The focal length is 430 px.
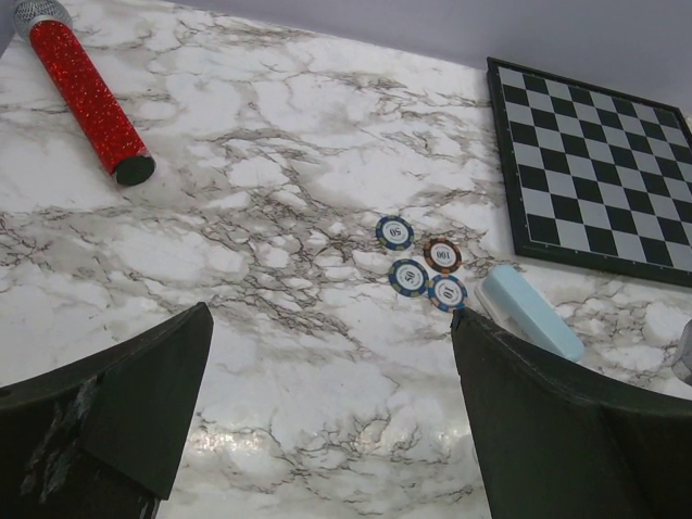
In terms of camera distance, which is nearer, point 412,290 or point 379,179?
point 412,290

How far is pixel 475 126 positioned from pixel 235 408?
43.5 centimetres

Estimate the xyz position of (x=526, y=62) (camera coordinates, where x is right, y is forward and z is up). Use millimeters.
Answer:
(257, 603, 281)

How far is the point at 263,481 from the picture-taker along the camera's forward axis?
297 mm

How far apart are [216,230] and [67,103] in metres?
0.184

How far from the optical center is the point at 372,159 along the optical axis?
47.2cm

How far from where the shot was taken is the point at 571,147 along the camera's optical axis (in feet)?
1.734

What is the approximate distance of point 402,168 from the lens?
0.474 meters

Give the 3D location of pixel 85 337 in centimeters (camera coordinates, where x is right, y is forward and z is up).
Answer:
(-19.7, 31.8, -5.9)

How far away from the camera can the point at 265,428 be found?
0.315m

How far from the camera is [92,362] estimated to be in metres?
0.095

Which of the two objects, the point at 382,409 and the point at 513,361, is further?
the point at 382,409

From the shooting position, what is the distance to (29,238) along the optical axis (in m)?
0.346

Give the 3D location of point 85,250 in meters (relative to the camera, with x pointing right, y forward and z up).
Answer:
(-0.216, 0.351, 0.008)

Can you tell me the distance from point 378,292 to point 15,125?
0.371 meters

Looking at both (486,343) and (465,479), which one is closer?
(486,343)

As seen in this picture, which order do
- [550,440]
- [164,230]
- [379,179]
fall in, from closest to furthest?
[550,440] < [164,230] < [379,179]

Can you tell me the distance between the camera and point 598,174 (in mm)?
514

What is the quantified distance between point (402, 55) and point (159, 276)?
17.20 inches

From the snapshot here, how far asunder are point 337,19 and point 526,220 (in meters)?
0.358

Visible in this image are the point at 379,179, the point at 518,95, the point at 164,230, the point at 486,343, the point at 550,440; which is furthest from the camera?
the point at 518,95

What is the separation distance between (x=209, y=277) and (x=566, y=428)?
33.0 cm

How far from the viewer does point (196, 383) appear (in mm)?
136
